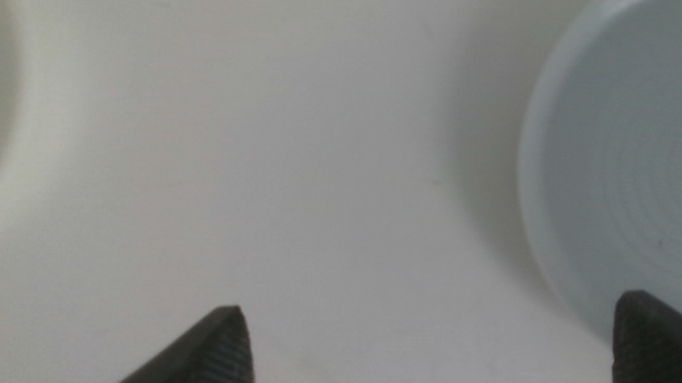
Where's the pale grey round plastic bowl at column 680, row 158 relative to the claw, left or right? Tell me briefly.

The answer is right.

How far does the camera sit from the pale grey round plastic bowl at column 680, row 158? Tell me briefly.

The depth is 25.3 cm.

